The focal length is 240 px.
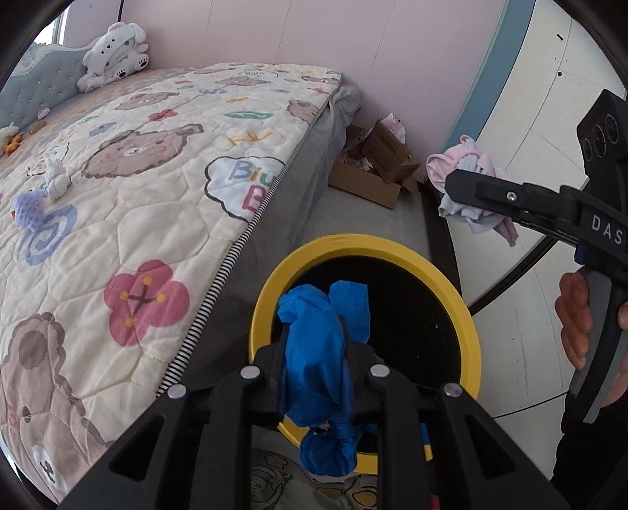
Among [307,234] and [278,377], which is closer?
[278,377]

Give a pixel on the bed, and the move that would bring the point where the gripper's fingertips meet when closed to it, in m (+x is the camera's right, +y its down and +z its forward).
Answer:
(129, 188), offset (-0.237, -0.136, 0.101)

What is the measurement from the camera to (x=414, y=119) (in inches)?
48.02

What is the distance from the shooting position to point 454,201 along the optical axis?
0.115 metres

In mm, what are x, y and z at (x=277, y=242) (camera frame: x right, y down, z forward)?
(-56, -39, 369)

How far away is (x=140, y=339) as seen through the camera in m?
0.148

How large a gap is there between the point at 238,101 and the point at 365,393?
0.690 meters

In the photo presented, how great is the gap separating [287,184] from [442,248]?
0.956m

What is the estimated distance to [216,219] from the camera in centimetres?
24.2

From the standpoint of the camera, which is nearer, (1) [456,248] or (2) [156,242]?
(2) [156,242]

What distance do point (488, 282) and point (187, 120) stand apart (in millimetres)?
967

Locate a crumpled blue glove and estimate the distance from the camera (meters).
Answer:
[314, 353], 0.088 meters

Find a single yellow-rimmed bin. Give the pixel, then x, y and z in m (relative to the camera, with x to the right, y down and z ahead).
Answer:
(465, 316), at (0.199, 0.065, 0.269)

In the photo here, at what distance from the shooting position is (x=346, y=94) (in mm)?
876

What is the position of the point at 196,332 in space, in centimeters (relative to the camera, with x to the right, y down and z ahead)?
(-9.5, 5.2, 17.3)

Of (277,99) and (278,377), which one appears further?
(277,99)

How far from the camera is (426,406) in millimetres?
63

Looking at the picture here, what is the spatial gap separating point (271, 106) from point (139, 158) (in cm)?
37.1

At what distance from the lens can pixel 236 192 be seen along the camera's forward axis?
0.271m

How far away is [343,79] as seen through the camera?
1.151 meters
